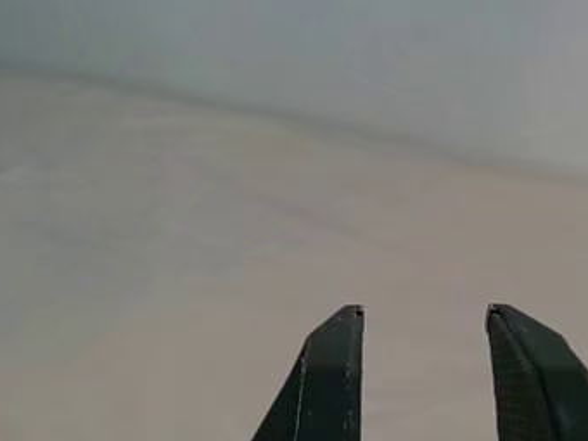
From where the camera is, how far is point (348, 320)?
0.100 metres

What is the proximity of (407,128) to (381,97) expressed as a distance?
0.167 feet

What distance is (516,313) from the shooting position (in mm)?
97

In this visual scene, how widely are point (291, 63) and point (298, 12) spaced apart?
0.064m

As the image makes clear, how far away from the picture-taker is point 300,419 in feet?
0.260

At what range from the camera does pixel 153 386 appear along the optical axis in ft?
1.818

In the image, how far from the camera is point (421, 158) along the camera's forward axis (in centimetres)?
85.8

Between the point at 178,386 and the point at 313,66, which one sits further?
the point at 313,66

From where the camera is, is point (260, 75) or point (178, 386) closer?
point (178, 386)

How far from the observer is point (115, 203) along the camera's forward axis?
799 mm

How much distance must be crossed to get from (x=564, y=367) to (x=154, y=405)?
49.2cm

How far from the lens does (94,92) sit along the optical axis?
100.0 cm

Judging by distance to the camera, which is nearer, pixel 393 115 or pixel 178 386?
pixel 178 386

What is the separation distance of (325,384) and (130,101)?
0.941 metres

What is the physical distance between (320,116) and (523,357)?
0.846 metres

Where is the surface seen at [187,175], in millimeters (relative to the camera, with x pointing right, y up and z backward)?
(-122, 52, -835)

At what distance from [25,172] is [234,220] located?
268 millimetres

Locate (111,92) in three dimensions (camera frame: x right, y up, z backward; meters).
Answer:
(-0.250, 0.176, -1.000)

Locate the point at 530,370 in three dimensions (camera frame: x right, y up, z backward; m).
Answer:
(0.029, -0.018, -0.083)

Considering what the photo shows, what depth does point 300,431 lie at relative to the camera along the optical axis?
78mm

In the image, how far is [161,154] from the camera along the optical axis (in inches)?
34.30
